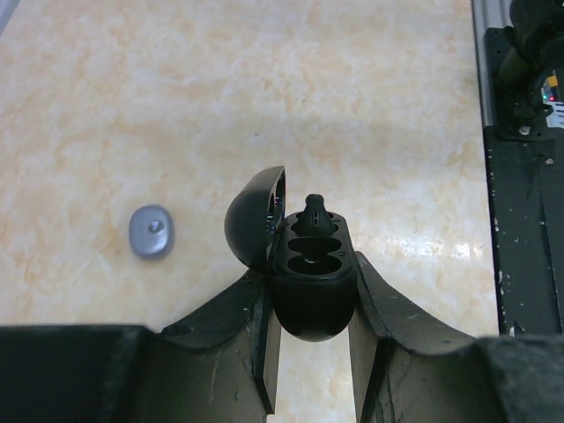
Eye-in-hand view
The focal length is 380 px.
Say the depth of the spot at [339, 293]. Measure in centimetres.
9.8 centimetres.
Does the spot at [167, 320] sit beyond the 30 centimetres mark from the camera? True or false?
True.
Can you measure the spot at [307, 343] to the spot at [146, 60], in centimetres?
45.1 centimetres.
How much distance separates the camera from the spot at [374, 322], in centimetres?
7.7 centimetres.
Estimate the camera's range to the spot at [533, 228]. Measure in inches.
17.3 inches.
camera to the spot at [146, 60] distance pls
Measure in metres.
0.565 metres.
